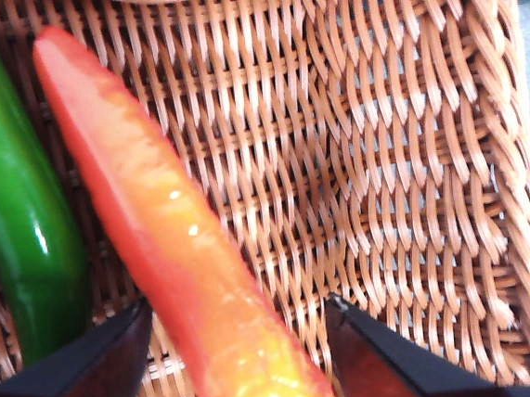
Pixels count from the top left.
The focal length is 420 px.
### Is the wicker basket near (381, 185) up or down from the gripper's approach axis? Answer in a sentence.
Move up.

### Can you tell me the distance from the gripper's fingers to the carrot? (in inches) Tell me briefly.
Around 0.9 inches to the carrot.

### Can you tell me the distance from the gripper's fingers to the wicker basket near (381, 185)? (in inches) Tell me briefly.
Around 2.7 inches to the wicker basket.

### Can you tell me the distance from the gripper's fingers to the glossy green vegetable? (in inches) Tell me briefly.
Around 2.7 inches to the glossy green vegetable.

